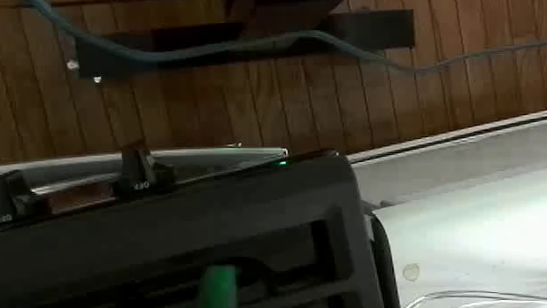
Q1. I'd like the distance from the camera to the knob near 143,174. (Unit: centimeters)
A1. Around 49.1 centimeters.

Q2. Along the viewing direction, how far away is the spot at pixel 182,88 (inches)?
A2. Around 52.7 inches.

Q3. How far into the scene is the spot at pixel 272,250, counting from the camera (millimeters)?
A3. Around 426 millimeters.

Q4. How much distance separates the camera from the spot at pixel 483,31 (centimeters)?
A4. Around 149.8 centimeters.

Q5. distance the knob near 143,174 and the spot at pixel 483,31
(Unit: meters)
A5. Around 1.196 meters.

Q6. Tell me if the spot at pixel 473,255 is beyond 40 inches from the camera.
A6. Nope.

